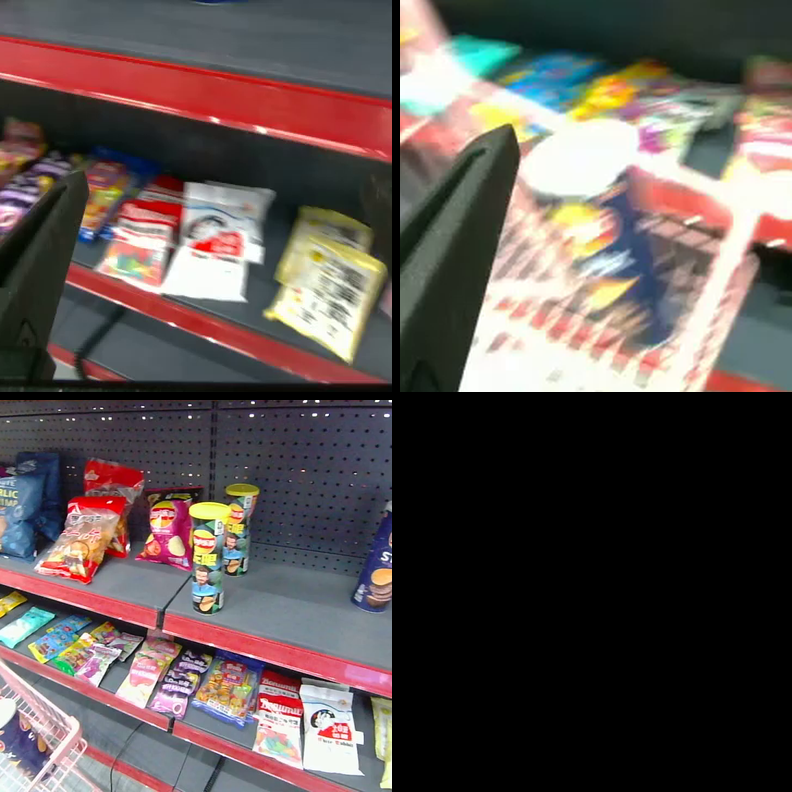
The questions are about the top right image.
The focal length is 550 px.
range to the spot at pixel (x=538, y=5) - 41.3 inches
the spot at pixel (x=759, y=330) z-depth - 39.6 inches
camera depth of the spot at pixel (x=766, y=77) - 35.1 inches
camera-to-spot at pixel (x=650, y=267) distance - 17.3 inches
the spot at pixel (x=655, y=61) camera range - 39.3 inches
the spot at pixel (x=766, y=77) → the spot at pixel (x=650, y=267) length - 22.6 inches
